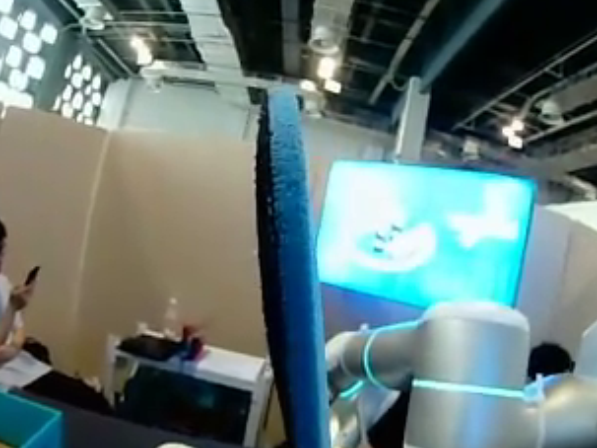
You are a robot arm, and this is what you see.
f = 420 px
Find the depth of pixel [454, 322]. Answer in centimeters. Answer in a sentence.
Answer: Seen from the camera, pixel [454, 322] lies at a depth of 37.3 cm.
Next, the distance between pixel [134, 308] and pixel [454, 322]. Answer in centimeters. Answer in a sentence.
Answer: The distance of pixel [134, 308] from pixel [454, 322] is about 243.4 cm.
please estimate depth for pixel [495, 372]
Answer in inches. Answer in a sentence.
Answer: Relative to the camera, pixel [495, 372] sits at a depth of 13.6 in.
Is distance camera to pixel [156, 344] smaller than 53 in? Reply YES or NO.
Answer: NO
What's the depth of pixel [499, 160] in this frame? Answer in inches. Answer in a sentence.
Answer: Measured from the camera, pixel [499, 160] is 301.3 in away.
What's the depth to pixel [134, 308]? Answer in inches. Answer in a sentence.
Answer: Pixel [134, 308] lies at roughly 96.7 in from the camera.
